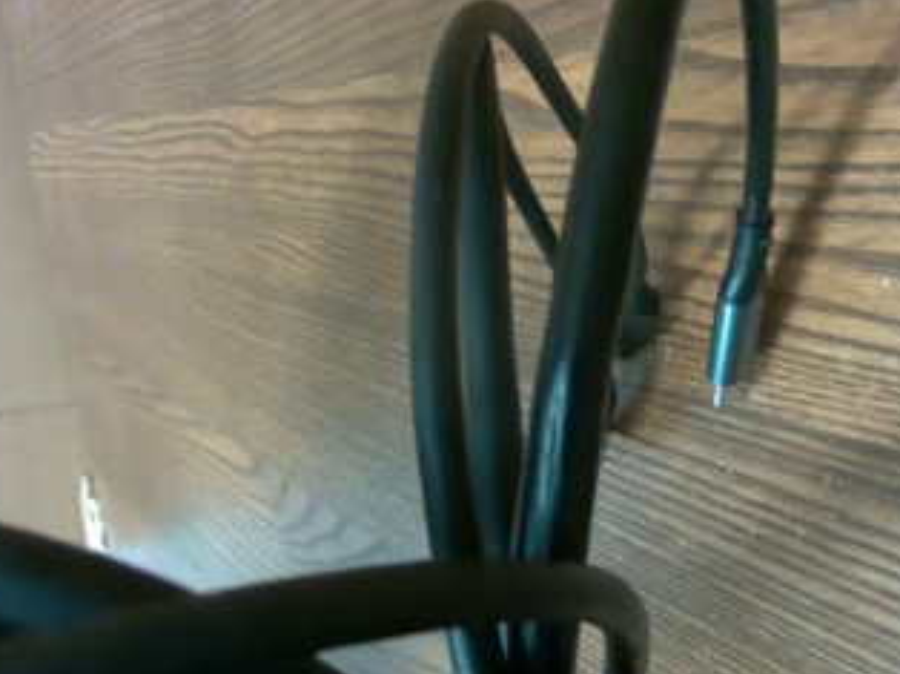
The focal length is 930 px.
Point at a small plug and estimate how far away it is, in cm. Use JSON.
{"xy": [743, 285], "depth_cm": 18.1}
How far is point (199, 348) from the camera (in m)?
0.49
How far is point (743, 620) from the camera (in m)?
0.21
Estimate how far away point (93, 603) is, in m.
0.06
